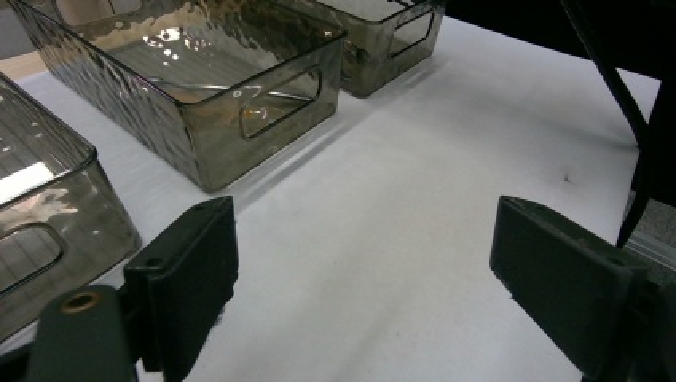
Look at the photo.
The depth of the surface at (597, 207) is 10.7 inches.
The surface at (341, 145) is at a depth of 11.8 inches.
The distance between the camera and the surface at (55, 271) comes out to 6.9 inches.
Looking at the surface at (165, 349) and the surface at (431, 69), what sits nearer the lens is the surface at (165, 349).
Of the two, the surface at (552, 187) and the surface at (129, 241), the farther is the surface at (552, 187).
